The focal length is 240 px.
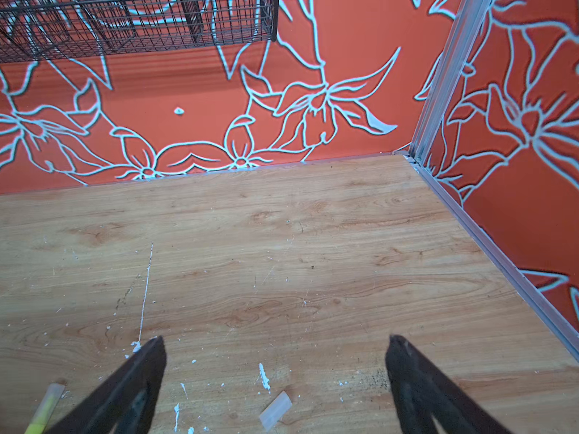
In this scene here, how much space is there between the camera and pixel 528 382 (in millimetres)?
298

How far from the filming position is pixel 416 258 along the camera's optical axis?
417 mm

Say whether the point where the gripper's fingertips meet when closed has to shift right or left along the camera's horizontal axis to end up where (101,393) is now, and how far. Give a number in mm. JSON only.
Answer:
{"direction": "left", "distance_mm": 48}

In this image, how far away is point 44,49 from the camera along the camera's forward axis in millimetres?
375

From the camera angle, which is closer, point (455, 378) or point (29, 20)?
point (455, 378)

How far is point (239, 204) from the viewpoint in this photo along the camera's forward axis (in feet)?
1.67

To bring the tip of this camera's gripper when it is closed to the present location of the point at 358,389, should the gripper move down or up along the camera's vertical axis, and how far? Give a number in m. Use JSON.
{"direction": "down", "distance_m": 0.138}

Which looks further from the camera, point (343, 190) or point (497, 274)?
point (343, 190)

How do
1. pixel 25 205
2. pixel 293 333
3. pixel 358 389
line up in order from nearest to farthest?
pixel 358 389 → pixel 293 333 → pixel 25 205

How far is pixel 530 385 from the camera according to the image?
0.30m

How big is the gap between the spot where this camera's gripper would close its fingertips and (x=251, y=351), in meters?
0.25

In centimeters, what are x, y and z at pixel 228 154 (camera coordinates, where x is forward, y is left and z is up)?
(59.6, 15.3, 14.5)

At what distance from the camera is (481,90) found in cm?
47.0

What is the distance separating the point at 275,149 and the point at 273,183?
10.1 centimetres

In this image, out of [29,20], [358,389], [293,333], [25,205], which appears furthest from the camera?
[25,205]

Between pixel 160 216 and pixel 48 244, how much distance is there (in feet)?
0.67

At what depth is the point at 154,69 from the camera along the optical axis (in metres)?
0.46

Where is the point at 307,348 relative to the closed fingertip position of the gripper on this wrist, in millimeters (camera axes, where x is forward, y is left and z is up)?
(224, -27, -110)

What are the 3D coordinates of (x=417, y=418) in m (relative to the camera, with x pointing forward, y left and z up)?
(0.085, -0.042, -0.063)

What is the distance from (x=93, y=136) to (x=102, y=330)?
40.4 centimetres

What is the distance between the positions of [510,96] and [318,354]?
1.605ft

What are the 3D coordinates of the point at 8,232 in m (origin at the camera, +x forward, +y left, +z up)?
(0.456, 0.562, -0.030)

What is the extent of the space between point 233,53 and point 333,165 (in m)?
0.31

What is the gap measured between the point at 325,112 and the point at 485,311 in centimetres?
45.2

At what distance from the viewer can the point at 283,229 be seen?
1.513 feet

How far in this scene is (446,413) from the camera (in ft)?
0.23

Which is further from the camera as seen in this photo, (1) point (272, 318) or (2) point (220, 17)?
(2) point (220, 17)
